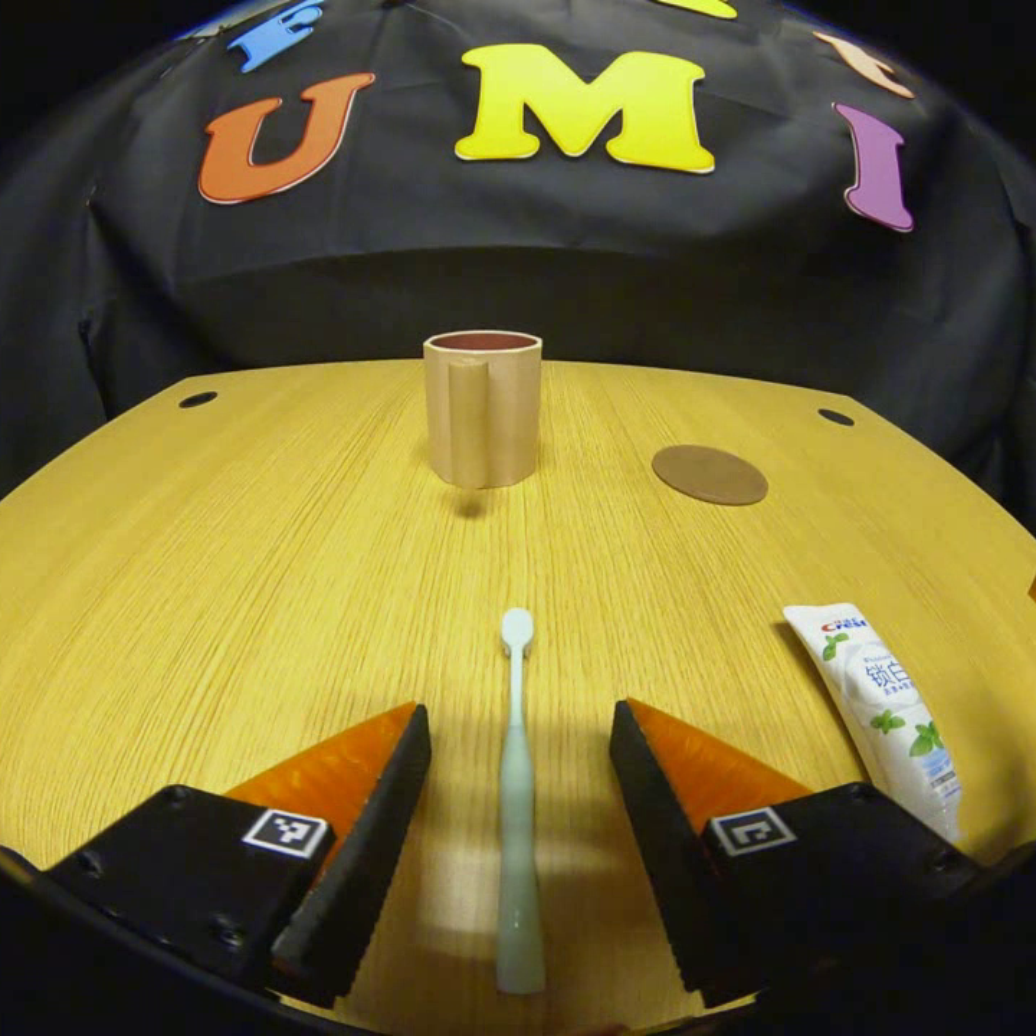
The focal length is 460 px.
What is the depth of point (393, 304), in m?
0.507
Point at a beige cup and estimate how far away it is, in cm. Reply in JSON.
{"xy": [482, 407], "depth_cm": 22.9}
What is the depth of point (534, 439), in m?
0.287
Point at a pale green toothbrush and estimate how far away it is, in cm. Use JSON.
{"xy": [517, 806], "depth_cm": 12.4}
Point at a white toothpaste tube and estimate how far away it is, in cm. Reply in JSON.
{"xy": [879, 710], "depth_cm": 13.1}
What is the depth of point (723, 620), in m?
0.202
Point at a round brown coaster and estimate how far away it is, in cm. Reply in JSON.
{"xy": [710, 475], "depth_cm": 31.4}
